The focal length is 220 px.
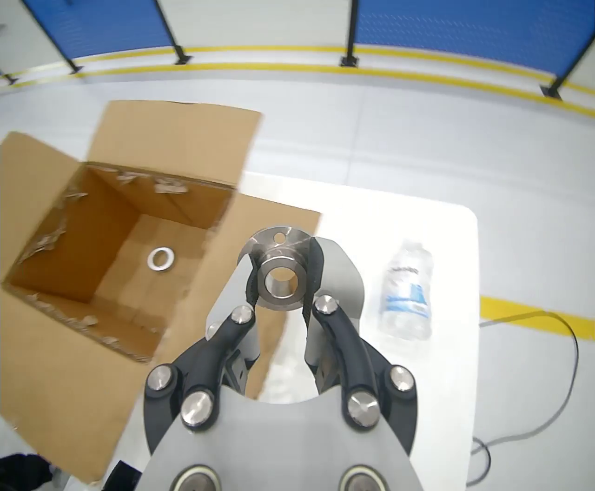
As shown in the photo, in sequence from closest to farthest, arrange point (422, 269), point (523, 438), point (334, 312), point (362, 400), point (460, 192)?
point (362, 400), point (334, 312), point (422, 269), point (523, 438), point (460, 192)

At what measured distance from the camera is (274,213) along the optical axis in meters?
0.286

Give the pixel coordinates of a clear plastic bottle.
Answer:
[408,291]

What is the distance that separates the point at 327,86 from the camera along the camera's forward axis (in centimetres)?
157.7

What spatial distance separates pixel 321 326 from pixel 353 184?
1.232 meters

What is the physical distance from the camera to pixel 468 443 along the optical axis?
0.980 ft

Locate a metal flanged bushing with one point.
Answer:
(278, 242)

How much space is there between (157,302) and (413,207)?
535mm

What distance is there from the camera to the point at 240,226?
281 mm

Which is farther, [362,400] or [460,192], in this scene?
[460,192]

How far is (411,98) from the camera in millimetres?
1447

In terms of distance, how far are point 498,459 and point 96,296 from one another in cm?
124.8

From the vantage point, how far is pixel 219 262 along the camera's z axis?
0.868 ft

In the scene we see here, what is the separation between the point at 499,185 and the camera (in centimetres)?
111.0

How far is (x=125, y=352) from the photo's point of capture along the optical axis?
244 mm

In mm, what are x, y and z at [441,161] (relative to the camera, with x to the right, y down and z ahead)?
(842, -521, 1218)

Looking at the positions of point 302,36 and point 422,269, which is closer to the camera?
point 422,269

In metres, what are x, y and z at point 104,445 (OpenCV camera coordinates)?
(-0.180, 0.182, 0.203)

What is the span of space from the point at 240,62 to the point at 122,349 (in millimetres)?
2295
